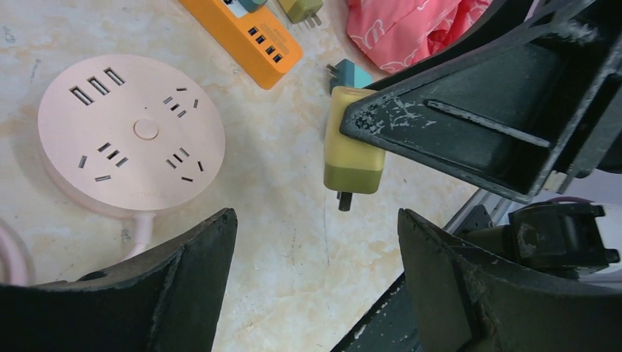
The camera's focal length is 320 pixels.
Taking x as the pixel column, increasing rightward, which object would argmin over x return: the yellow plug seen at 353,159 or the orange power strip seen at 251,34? the orange power strip
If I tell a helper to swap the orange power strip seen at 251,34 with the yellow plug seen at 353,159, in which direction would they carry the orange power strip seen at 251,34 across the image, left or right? right
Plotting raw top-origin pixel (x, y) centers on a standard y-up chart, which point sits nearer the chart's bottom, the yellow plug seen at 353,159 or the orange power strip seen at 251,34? the orange power strip
